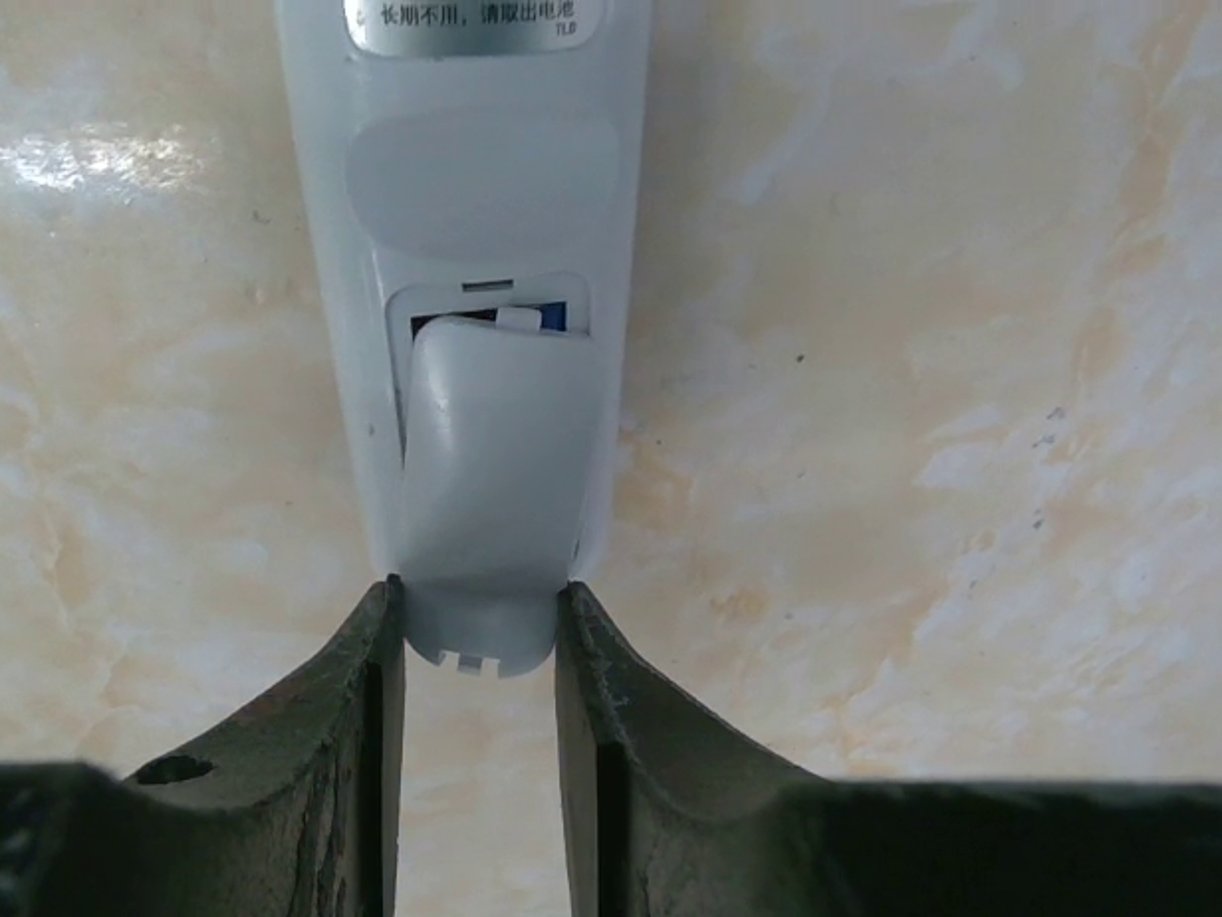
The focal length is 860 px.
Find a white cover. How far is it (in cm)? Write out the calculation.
Pixel: (496, 467)
Edges: (403, 484), (581, 511)
Apparent span = √((581 - 403)² + (511 - 484)²) = 180 px
Real span ≈ 2.7 cm
Distance = focal length × real span / apparent span = 860 × 2.7 / 180 = 12.9 cm
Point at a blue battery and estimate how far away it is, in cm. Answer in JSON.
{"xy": [538, 316], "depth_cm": 11.7}
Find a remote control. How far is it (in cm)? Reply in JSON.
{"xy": [479, 179], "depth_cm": 10.2}
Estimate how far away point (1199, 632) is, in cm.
24.5
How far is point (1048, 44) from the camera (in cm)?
12.3
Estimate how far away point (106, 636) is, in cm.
17.7
